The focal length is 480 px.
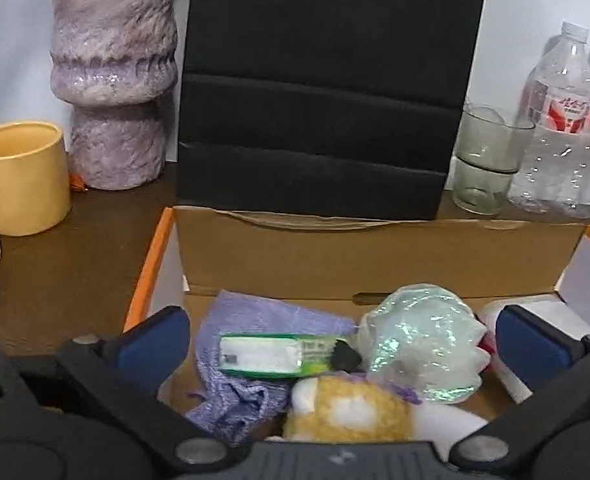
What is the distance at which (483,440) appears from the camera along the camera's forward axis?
0.204 ft

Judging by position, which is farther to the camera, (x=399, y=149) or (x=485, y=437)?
(x=399, y=149)

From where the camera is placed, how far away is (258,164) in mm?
439

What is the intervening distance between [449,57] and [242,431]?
13.14 inches

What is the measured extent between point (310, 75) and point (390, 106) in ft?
0.248

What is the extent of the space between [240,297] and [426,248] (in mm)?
137

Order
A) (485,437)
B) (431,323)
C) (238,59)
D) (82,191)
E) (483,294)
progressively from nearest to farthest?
(485,437) < (431,323) < (483,294) < (238,59) < (82,191)

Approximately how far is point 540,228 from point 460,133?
7.24 inches

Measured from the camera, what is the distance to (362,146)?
1.400 feet

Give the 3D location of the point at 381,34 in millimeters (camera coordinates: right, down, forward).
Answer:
(71, -173, 377)

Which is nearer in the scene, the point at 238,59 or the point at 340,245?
the point at 340,245

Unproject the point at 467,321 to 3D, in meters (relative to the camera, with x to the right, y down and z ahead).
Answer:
(0.087, 0.043, 0.233)

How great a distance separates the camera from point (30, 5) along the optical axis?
1.566 ft

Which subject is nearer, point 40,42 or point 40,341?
point 40,341

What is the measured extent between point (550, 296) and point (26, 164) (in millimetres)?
460

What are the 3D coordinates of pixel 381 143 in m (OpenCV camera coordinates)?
(0.078, -0.087, 0.424)

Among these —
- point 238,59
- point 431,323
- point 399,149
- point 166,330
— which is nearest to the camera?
point 166,330

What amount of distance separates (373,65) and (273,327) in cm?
23.7

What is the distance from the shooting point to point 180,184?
0.449 m

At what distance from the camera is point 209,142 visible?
16.97 inches

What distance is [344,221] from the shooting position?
327 mm

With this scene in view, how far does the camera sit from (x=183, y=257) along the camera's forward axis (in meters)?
0.331

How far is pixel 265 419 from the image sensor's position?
8.61 inches
